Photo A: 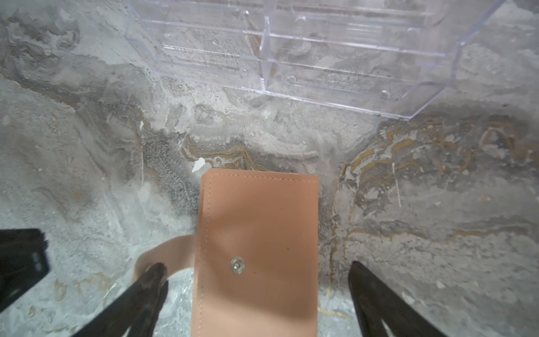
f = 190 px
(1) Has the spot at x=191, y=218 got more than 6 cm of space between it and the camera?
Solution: yes
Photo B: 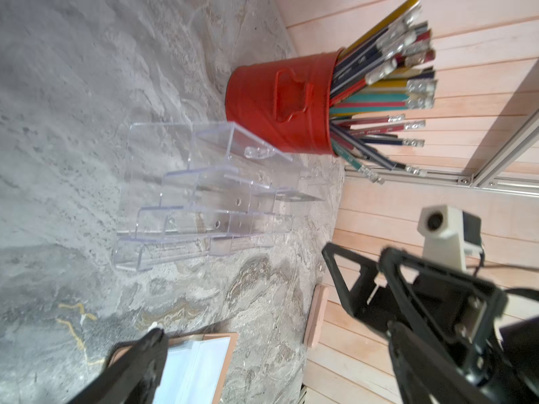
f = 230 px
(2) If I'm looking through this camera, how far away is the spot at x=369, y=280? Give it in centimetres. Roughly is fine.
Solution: 26 cm
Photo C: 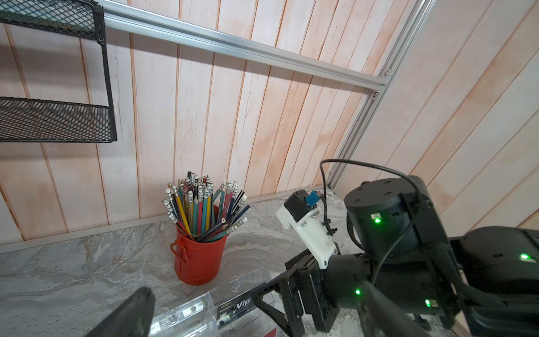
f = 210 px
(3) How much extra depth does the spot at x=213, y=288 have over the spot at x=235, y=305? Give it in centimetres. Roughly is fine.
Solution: 9 cm
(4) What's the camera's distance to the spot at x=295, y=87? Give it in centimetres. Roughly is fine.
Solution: 56 cm
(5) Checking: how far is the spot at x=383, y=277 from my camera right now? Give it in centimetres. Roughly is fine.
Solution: 22 cm
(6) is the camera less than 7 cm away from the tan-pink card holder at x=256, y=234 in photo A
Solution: no
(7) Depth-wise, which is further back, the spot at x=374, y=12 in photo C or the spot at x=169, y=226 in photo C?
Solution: the spot at x=374, y=12 in photo C
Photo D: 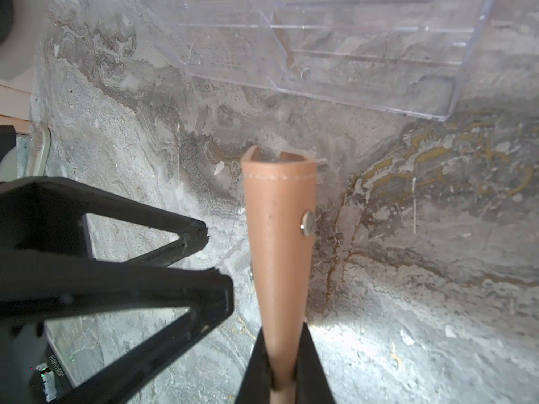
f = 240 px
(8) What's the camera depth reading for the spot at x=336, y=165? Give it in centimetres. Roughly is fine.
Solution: 14 cm
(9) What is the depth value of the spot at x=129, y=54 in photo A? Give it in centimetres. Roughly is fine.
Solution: 17 cm
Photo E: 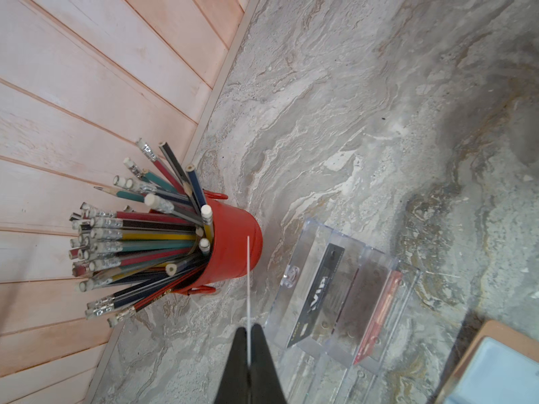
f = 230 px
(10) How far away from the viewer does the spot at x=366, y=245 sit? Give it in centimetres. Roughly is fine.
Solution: 26 cm
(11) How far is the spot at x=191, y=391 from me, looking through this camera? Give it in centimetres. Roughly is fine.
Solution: 30 cm
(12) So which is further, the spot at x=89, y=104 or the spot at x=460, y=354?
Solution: the spot at x=89, y=104
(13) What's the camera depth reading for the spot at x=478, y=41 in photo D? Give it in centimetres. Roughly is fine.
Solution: 10 cm
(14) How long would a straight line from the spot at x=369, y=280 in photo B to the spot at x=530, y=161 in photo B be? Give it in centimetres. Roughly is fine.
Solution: 60 cm
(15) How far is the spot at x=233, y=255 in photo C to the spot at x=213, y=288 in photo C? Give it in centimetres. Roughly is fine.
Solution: 9 cm
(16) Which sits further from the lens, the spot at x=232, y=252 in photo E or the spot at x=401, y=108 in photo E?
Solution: the spot at x=401, y=108 in photo E
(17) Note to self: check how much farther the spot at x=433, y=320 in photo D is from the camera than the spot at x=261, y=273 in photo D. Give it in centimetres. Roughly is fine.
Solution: 5 cm
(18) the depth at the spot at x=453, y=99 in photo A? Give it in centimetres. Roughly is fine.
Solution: 12 cm
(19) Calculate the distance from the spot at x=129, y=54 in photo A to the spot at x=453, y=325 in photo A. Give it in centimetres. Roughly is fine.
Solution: 29 cm
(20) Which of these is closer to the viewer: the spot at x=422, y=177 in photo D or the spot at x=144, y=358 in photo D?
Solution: the spot at x=144, y=358 in photo D
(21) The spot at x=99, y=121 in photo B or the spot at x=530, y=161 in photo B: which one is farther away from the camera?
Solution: the spot at x=530, y=161 in photo B
